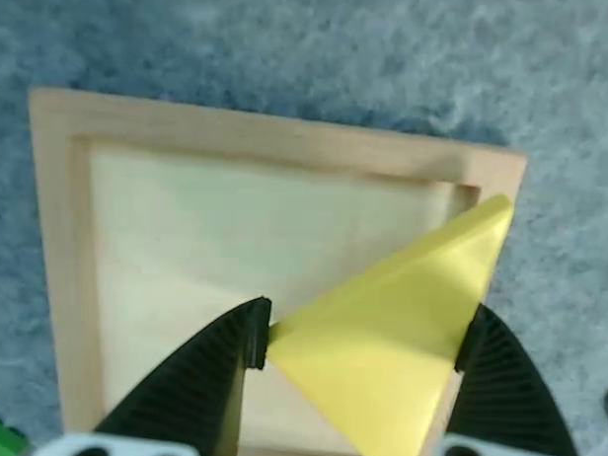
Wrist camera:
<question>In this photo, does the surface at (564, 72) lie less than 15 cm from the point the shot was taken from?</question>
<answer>yep</answer>
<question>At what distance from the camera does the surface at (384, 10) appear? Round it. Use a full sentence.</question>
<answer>The distance between the camera and the surface at (384, 10) comes out to 11 cm.</answer>
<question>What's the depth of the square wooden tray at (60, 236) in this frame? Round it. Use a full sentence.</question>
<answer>The distance between the camera and the square wooden tray at (60, 236) comes out to 12 cm.</answer>
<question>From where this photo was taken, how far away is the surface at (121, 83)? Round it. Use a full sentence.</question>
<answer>From the lens, the surface at (121, 83) is about 12 cm away.</answer>
